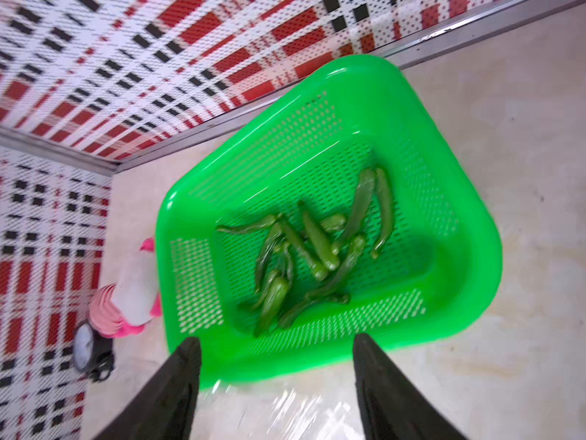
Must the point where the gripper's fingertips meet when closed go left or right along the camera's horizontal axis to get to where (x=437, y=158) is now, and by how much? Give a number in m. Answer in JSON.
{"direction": "right", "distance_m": 0.126}

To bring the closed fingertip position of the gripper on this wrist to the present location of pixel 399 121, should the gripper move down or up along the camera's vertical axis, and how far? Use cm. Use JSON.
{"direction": "up", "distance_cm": 13.8}

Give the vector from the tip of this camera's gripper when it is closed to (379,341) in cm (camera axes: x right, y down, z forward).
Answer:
(8.0, 4.5, 12.0)

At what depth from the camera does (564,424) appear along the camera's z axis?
23.1 cm

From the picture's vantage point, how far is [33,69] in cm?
36.3

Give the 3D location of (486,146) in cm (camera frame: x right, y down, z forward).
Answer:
(20.6, -7.3, 28.4)

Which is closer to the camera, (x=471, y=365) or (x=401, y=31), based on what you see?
(x=471, y=365)

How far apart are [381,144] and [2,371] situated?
2.786 feet

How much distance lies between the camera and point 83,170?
2.100ft

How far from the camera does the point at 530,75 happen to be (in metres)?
0.28

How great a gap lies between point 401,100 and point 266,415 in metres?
0.40

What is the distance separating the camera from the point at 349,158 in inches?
13.90

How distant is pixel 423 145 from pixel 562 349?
0.21 metres

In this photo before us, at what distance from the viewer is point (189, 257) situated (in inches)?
15.50

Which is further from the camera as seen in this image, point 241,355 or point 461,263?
point 241,355

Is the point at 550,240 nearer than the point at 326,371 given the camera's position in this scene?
Yes

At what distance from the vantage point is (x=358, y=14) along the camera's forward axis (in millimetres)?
346

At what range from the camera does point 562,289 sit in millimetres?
244

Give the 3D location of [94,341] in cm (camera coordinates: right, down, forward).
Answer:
(-44.5, 25.3, 51.4)

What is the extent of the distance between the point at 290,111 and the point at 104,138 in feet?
1.74

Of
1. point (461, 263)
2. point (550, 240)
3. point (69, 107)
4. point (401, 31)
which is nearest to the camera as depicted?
point (461, 263)

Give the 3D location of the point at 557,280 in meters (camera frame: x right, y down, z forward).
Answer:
(0.238, 0.051, 0.246)

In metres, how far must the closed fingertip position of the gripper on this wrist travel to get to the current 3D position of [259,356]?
0.21

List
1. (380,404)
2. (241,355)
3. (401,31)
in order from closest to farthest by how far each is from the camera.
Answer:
(380,404)
(241,355)
(401,31)

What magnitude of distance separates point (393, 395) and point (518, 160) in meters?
0.30

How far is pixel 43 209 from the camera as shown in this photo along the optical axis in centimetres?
55.8

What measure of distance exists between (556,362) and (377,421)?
263 millimetres
